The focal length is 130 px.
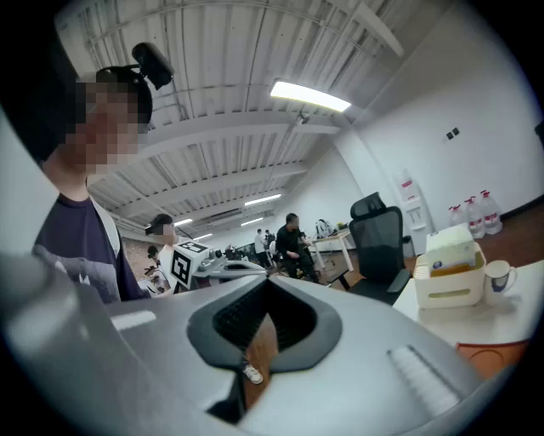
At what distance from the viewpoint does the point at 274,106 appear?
169.3 centimetres

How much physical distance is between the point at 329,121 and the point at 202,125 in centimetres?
226.1

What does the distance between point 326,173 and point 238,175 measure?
7.257 feet

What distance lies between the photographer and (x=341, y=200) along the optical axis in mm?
2829

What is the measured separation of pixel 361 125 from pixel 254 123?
199.0 cm

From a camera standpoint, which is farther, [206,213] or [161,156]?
[206,213]

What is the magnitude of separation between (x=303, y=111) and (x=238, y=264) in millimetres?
2150

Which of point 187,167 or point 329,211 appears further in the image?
point 329,211

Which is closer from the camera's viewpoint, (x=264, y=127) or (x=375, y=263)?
(x=375, y=263)

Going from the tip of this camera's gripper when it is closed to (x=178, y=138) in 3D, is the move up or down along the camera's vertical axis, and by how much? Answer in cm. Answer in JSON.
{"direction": "up", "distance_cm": 107.8}

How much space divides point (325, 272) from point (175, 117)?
3973 millimetres

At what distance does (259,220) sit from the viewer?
5090 millimetres

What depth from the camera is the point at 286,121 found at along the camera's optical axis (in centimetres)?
177.1

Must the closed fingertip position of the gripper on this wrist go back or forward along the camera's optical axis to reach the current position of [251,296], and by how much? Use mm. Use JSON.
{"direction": "back", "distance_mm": 25}

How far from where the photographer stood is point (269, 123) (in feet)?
5.51

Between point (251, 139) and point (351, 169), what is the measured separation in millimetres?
2041

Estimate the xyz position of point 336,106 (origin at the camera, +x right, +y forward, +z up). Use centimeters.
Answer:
(87.6, 128.1, 143.2)

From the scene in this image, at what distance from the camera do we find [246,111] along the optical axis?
165.7cm

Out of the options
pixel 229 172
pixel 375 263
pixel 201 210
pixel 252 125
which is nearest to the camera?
pixel 375 263

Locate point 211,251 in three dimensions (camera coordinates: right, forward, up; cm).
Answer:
(-11.4, 23.5, -7.0)

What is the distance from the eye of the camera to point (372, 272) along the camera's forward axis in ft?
2.89

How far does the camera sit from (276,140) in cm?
237.5

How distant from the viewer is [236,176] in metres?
2.99

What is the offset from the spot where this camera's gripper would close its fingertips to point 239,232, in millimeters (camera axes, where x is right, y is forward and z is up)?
(-1192, 4879, -591)

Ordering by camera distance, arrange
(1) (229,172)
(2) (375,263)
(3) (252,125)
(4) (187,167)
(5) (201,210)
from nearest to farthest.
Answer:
(2) (375,263) < (3) (252,125) < (4) (187,167) < (1) (229,172) < (5) (201,210)

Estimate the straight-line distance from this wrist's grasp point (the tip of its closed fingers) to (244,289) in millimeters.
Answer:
27

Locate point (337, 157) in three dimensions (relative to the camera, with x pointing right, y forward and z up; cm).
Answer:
(156.3, 260.3, 132.2)
